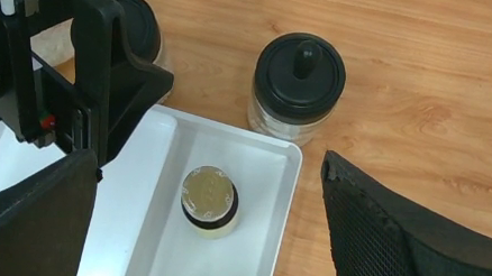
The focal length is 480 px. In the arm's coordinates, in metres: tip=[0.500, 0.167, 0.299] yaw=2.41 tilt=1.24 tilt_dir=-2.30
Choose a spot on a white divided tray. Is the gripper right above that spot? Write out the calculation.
White divided tray: at (149, 264)
Spot straight below the gripper: (214, 214)
Offset right in the image ~ -0.056 m
Offset up in the image ~ -0.020 m
Image right, in the arm's axes = (cos(yaw), sin(yaw)) = (cos(2.41), sin(2.41)) = (-0.744, 0.668)
Image up, in the arm's axes = (-sin(yaw), cos(yaw)) = (-0.668, -0.744)
Move = offset right * image right + offset up * image up = -0.056 * (-0.744, 0.668) + (-0.020) * (-0.668, -0.744) = (0.055, -0.023) m
Target = tip + move = (0.500, 0.167) + (0.055, -0.023) = (0.555, 0.144) m
Distance to move = sqrt(0.055**2 + (-0.023)**2) = 0.060 m
Lined up (within 0.02 m)? 0.060 >= 0.02, so no
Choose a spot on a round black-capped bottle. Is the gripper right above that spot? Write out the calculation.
Round black-capped bottle: at (299, 72)
Spot straight below the gripper: (214, 214)
Offset right in the image ~ 0.054 m
Offset up in the image ~ 0.097 m
Image right, in the arm's axes = (cos(yaw), sin(yaw)) = (cos(2.41), sin(2.41)) = (-0.744, 0.668)
Image up, in the arm's axes = (-sin(yaw), cos(yaw)) = (-0.668, -0.744)
Move = offset right * image right + offset up * image up = 0.054 * (-0.744, 0.668) + 0.097 * (-0.668, -0.744) = (-0.105, -0.036) m
Target = tip + move = (0.500, 0.167) + (-0.105, -0.036) = (0.395, 0.131) m
Distance to move = sqrt((-0.105)**2 + (-0.036)**2) = 0.111 m
Lined up (within 0.02 m)? 0.111 >= 0.02, so no
